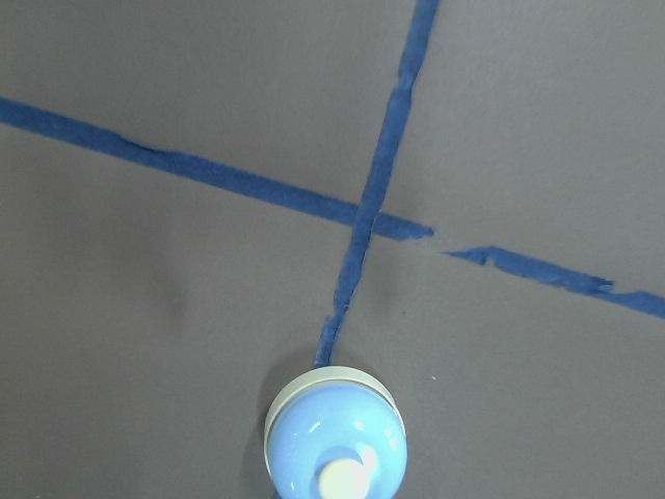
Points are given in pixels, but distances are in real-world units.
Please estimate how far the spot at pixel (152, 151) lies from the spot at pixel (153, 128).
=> 1.0 centimetres.
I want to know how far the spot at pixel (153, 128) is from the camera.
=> 20.4 centimetres.
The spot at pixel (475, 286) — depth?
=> 22.7 centimetres.
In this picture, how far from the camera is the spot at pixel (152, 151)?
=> 20.5 centimetres.
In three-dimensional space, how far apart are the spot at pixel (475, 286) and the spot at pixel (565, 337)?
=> 5.3 centimetres.
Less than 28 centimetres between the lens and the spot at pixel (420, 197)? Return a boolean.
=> True
